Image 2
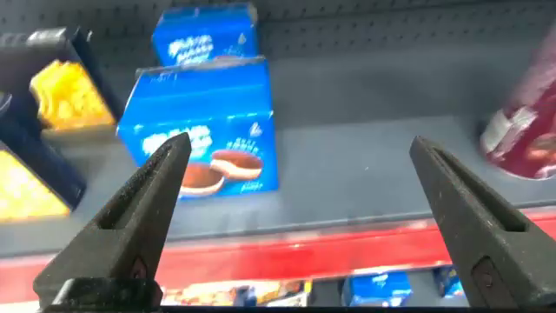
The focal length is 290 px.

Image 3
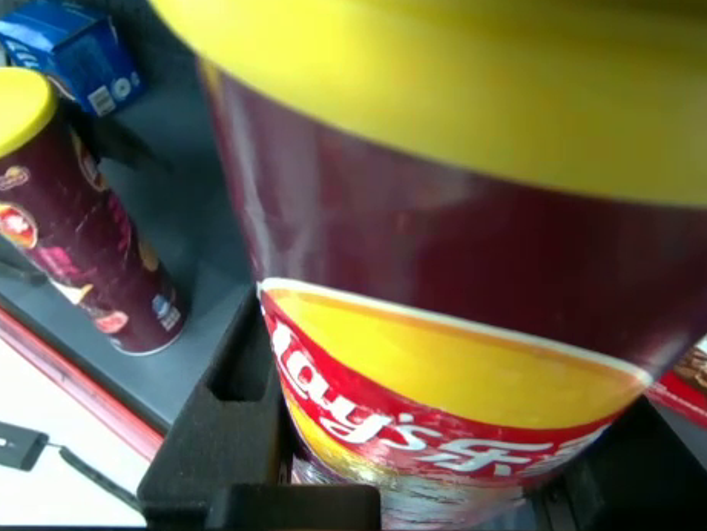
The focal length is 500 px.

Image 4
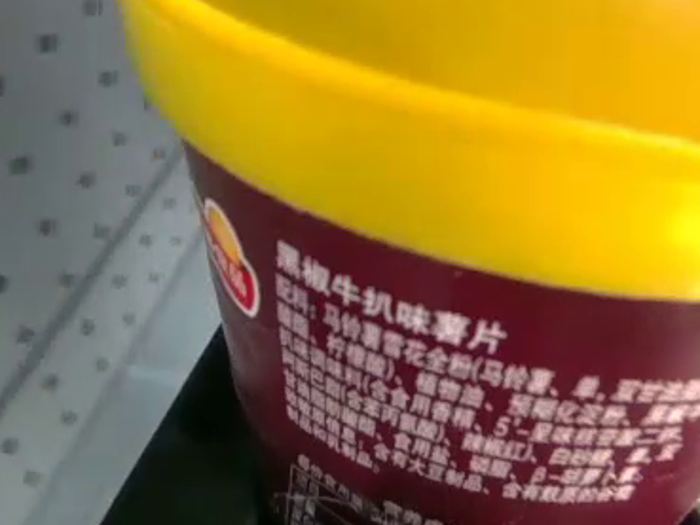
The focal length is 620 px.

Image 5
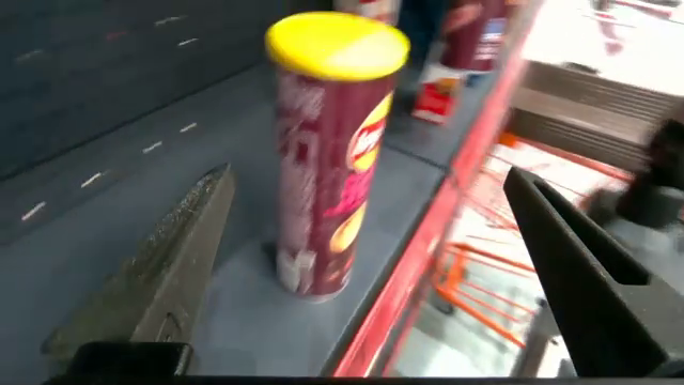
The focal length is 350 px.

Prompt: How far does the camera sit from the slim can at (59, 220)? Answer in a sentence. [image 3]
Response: Along the camera's viewing axis, the slim can at (59, 220) is 215 mm out.

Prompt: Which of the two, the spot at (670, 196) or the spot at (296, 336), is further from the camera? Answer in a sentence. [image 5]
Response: Of the spot at (670, 196) and the spot at (296, 336), the more remote from the camera is the spot at (670, 196).

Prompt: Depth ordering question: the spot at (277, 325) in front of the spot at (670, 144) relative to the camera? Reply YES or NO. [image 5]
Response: YES.

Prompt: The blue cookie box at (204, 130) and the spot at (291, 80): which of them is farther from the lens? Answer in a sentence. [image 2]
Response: For the blue cookie box at (204, 130) versus the spot at (291, 80), the deeper object is the spot at (291, 80).

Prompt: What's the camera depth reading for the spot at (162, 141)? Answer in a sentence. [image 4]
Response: Looking through the camera, the spot at (162, 141) is about 262 mm away.

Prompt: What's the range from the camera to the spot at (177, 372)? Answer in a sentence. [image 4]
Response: The range from the camera to the spot at (177, 372) is 268 mm.

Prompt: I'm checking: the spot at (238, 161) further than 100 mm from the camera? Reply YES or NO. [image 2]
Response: YES.

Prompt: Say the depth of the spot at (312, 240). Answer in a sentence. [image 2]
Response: The depth at the spot at (312, 240) is 207 mm.

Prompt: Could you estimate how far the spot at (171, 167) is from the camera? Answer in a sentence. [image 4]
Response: The estimated depth of the spot at (171, 167) from the camera is 276 mm.

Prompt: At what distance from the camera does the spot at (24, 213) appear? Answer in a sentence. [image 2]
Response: As far as I can tell, the spot at (24, 213) is 232 mm from the camera.

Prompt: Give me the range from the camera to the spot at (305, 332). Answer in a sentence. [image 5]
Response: The distance between the lens and the spot at (305, 332) is 260 mm.

